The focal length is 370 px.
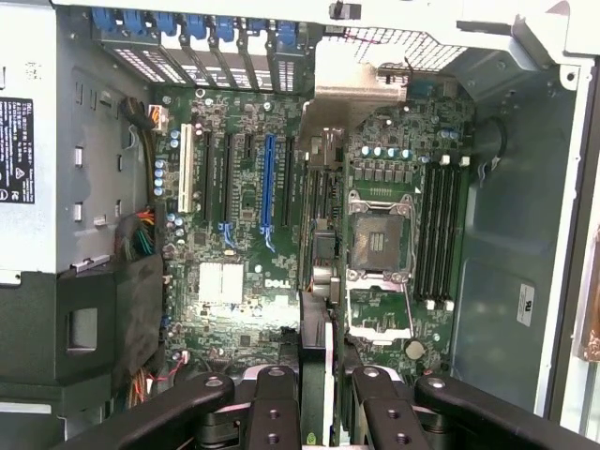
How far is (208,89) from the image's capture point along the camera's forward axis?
367mm

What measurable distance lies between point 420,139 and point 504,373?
0.745ft

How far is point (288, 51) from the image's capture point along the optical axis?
0.260m

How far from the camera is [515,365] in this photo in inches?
10.97

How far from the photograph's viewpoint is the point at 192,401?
0.090 meters

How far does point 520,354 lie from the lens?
271mm

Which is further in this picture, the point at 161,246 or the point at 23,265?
the point at 161,246

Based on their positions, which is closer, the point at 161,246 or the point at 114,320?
the point at 114,320

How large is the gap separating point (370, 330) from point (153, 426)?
289mm

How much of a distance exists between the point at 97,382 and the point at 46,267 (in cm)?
9.2

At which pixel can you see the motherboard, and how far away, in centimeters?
(245,233), 37.9 centimeters

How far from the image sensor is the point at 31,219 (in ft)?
0.753

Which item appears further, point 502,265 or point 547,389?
point 502,265

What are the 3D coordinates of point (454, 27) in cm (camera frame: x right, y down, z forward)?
(10.0, -13.0, 23.5)

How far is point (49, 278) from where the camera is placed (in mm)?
233

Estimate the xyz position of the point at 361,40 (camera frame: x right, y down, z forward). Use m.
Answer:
(0.046, -0.139, 0.270)

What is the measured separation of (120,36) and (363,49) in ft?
0.586

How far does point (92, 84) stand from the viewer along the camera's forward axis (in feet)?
0.863
